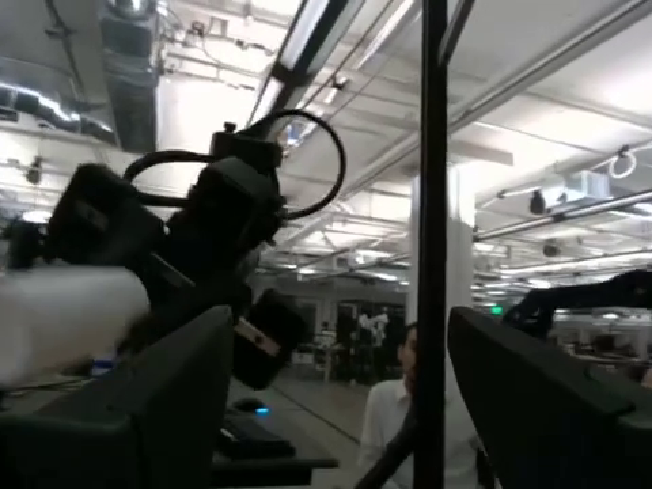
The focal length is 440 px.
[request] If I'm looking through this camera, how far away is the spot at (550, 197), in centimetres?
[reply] around 505.8 cm
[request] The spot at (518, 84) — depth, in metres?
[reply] around 3.261 m
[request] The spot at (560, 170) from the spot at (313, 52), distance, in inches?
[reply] around 150.9 in
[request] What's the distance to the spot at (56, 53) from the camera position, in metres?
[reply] around 3.167 m
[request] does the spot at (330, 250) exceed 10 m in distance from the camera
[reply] no
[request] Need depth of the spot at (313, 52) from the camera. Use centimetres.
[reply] around 191.0 cm
